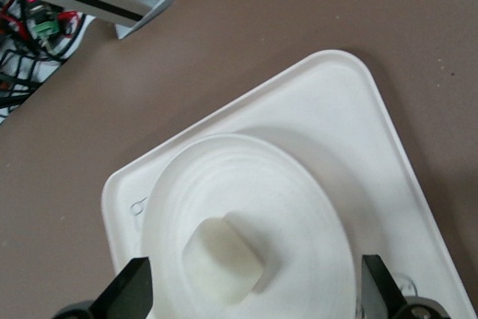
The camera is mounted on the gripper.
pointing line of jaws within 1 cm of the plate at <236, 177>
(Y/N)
N.
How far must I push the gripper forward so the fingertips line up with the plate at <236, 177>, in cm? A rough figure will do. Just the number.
13
